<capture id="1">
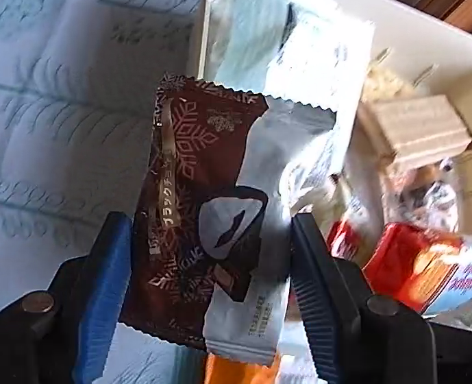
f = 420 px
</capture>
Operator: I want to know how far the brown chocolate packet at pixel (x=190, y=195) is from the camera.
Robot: ~12.0 cm
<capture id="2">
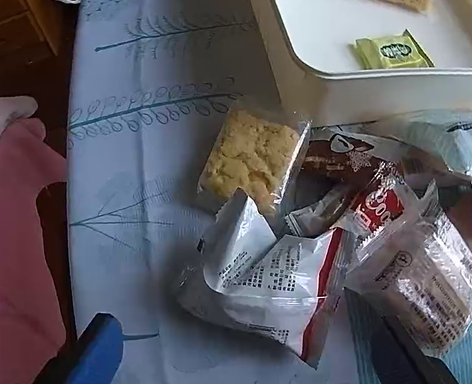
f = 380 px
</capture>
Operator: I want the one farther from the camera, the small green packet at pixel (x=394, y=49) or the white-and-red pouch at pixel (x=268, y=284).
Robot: The small green packet
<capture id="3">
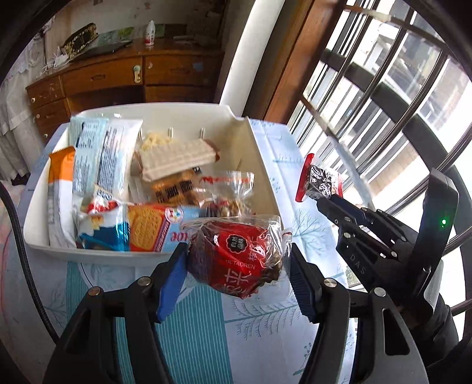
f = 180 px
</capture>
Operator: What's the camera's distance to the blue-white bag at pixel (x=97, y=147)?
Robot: ~19.4 cm
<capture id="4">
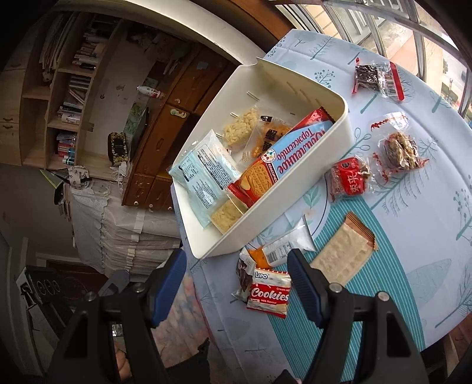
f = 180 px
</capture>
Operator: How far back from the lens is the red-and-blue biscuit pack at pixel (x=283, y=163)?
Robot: ~21.0 cm
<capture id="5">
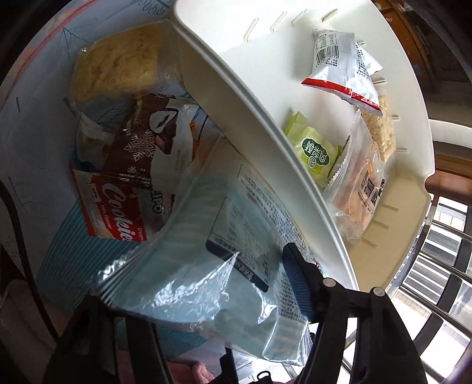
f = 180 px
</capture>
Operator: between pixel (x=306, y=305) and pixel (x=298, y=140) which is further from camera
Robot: Pixel (x=298, y=140)
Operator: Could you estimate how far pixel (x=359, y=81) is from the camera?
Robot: ~10.7 cm
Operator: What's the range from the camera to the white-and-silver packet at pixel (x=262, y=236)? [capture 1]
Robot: ~12.2 cm
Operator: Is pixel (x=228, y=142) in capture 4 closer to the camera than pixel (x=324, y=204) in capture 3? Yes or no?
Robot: No
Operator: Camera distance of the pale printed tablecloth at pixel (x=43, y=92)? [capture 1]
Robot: ~27.9 cm
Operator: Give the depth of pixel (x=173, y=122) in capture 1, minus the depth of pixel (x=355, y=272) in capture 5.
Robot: -6.5 cm
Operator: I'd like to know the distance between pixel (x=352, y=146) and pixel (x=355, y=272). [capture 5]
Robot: ~16.1 cm
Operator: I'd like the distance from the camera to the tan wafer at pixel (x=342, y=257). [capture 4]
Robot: ~18.7 cm
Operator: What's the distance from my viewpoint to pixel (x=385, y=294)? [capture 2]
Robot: ~22.2 cm
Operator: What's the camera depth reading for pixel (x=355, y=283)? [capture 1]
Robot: ~9.2 cm
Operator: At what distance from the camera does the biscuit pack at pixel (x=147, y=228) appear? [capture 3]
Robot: ~15.9 cm
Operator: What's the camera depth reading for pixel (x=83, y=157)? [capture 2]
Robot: ~30.3 cm
